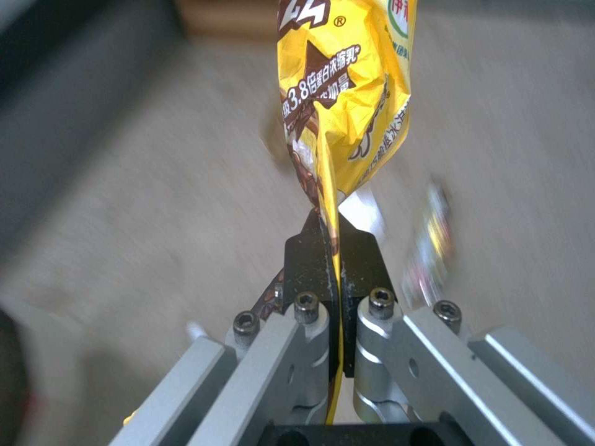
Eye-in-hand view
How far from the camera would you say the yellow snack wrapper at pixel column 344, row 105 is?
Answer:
~0.127 m
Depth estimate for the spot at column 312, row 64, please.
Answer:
~0.131 m
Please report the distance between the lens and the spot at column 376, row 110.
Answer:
~0.127 m
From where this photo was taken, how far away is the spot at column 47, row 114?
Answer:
~0.626 m
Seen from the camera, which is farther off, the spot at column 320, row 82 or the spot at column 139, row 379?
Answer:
The spot at column 139, row 379
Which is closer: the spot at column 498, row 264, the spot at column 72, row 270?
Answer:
The spot at column 498, row 264
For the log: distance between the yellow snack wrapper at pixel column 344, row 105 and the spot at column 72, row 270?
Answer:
~0.630 m
